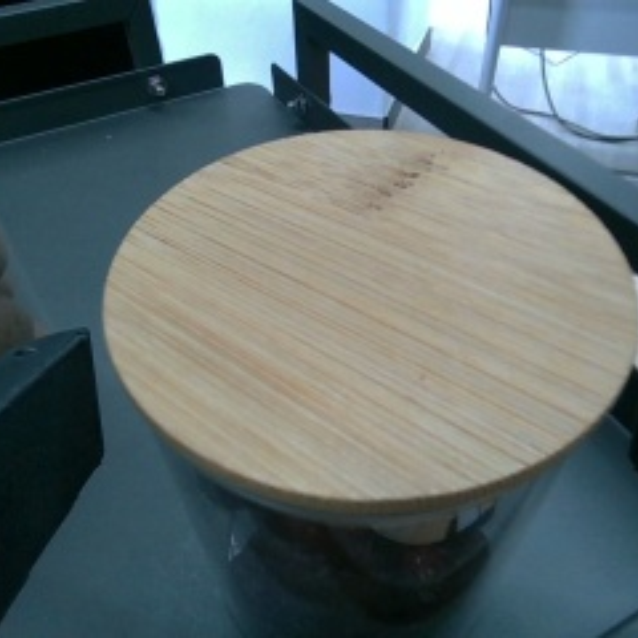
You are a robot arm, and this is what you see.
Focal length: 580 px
camera-to-wooden lid located at 370,309 distance (metres) ... 0.066
the wooden lid located at 370,309 breadth (metres) ... 0.059
